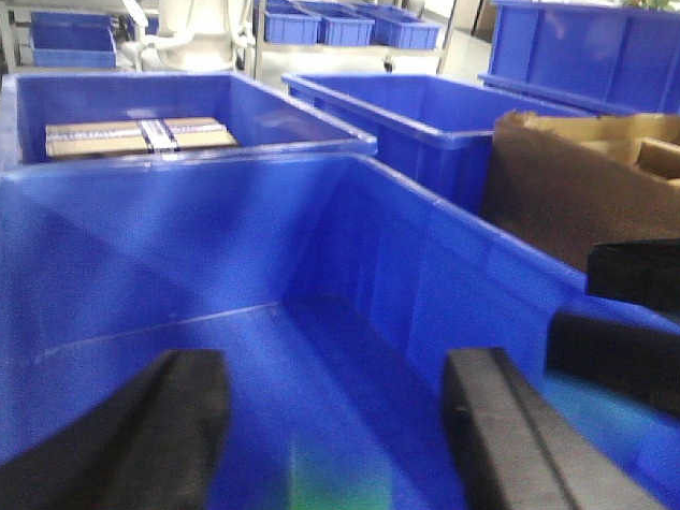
distance the blue bin seen at 136,245 and pixel 53,106
(Unit: millimetres) A rough figure will do.
Answer:
472 mm.
distance pixel 656,299 and pixel 450,91
(Unit: millimetres) A rough figure will do.
Answer:
843 mm.
distance pixel 639,23 and pixel 28,180
(Unit: millimetres) A rough figure will do.
Answer:
886 mm.
distance pixel 358,248 and pixel 494,262
(Unit: millimetres) A rough figure will do.
Answer:
181 mm.
If I'm looking through this camera, how far away is the blue bin seen at 136,245? (Unit: millimetres) A rough figure will do.
Answer:
458 mm.
From this vantage point, how far off is pixel 450,91? (Unit: millimetres) A rough figure will do.
Answer:
1009 mm.
Please compare pixel 53,106 and pixel 28,180 and say which is nearer to the camera.
Answer:
Pixel 28,180.
